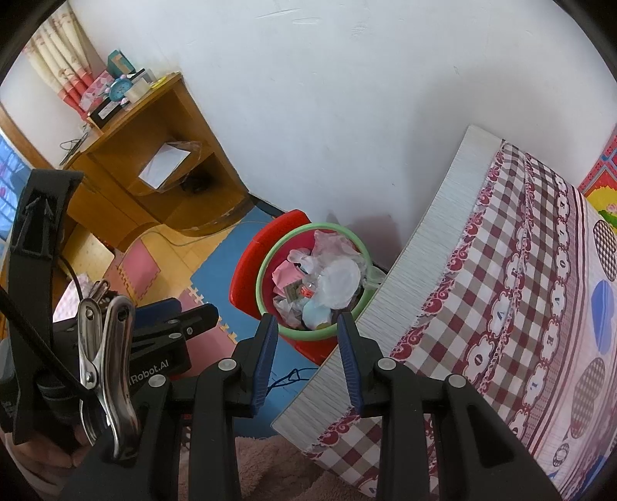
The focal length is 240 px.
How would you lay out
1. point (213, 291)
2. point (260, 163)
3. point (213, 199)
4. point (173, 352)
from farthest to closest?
1. point (213, 199)
2. point (213, 291)
3. point (260, 163)
4. point (173, 352)

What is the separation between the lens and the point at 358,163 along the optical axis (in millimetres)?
474

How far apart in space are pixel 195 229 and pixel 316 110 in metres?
0.99

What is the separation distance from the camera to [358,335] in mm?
99

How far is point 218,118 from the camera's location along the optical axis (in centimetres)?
66.7

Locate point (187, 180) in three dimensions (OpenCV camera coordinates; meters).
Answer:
(-0.694, -0.446, 1.185)

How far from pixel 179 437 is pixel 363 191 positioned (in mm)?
570

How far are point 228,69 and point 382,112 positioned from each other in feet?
1.30

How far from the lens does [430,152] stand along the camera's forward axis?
12.74 inches

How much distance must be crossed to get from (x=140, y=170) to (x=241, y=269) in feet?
3.04

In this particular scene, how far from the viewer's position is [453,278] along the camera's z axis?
15.5 cm

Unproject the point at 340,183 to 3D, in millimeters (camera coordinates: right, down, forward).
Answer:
(80, -191, 581)

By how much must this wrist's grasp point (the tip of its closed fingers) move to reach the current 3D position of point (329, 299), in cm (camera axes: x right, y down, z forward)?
(3.9, 4.5, 34.1)

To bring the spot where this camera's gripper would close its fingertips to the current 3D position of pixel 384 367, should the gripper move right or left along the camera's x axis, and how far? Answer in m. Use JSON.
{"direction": "right", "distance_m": 0.026}

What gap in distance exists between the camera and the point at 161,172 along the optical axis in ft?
2.82

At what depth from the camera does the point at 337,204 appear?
68.4 centimetres

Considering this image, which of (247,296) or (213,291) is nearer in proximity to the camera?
(247,296)

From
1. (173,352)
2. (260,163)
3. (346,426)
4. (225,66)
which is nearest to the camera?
(173,352)

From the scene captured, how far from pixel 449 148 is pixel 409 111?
0.08m

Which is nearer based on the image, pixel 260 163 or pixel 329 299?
pixel 329 299

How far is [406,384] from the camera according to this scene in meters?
0.07

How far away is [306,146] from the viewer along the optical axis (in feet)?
1.75

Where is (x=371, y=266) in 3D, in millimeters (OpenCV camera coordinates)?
(118, 15, 439)

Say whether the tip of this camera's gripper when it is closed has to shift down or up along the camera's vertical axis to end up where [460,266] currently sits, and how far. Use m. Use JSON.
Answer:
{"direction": "up", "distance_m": 0.030}

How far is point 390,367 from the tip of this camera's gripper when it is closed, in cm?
6.0

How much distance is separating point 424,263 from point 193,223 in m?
1.25

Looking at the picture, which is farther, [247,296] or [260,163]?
[260,163]
